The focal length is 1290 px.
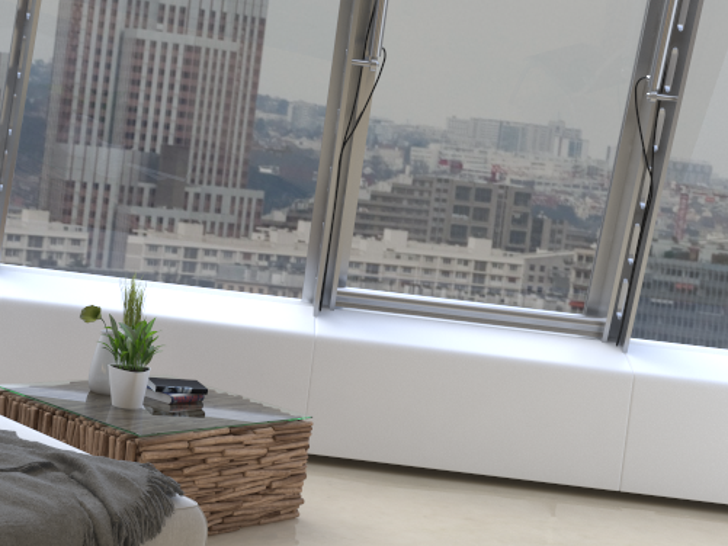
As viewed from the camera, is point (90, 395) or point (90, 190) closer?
point (90, 395)

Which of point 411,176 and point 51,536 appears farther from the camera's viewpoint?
point 411,176

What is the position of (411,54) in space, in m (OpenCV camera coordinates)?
(0.23, -1.07, 6.31)

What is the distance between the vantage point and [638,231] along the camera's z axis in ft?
21.8

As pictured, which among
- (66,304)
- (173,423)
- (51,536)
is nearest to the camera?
(51,536)

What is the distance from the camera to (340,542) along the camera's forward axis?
16.7 ft

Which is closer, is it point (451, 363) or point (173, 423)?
point (173, 423)

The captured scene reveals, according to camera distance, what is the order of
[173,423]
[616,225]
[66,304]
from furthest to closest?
1. [616,225]
2. [66,304]
3. [173,423]

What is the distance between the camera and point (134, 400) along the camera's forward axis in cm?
497

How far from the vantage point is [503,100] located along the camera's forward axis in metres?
6.41

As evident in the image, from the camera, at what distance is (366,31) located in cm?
610

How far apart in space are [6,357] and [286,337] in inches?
53.7

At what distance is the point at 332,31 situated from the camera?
20.5 ft

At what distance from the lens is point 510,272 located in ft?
22.1

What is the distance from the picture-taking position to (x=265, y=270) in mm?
6695

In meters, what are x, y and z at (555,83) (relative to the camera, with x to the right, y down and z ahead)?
(0.94, -0.93, 6.39)

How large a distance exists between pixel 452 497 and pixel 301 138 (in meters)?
1.88

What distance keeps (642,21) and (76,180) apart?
2.91m

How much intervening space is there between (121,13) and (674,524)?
3.54m

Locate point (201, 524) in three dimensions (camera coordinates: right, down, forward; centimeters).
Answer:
(-48, 74, 381)

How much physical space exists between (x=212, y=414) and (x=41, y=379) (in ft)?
4.79

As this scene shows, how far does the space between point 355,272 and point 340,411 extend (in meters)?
0.80

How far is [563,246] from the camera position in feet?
22.0
